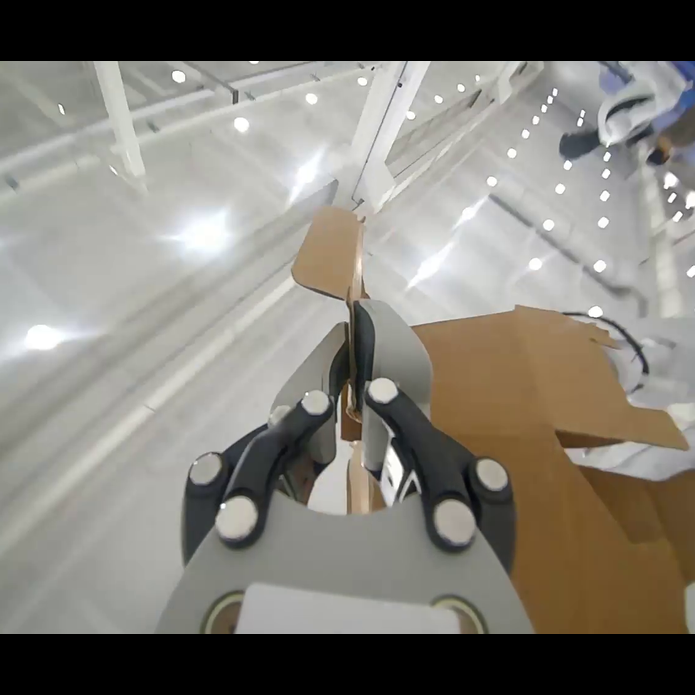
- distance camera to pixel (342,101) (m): 5.31
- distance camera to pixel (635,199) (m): 5.17
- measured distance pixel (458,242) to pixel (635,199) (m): 3.49
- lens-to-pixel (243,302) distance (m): 4.25
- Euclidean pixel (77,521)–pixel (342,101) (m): 7.64
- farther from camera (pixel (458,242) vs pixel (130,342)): pixel (458,242)
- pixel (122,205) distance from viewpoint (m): 3.37
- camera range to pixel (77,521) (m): 2.94
